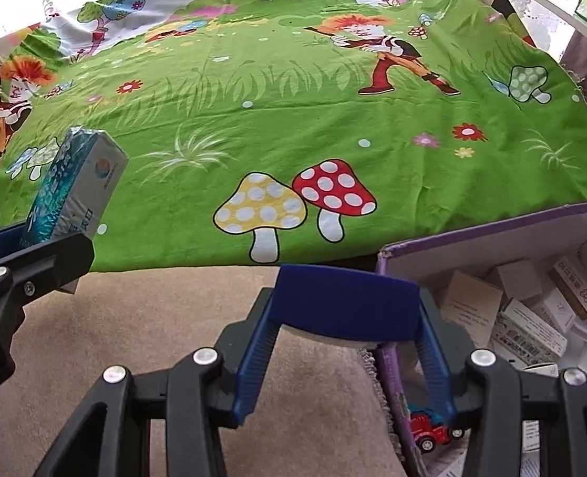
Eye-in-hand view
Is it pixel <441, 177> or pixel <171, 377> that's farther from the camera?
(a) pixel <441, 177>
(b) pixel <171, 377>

(a)

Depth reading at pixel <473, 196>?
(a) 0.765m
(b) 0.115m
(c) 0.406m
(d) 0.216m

(d)

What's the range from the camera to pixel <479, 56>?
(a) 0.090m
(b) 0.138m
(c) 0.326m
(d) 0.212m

(c)

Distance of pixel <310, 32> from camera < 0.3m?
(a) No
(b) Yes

(a)

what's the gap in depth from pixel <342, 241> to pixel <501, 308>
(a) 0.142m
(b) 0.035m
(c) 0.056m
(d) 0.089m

(b)

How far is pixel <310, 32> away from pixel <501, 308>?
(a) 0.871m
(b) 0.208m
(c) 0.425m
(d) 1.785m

(c)

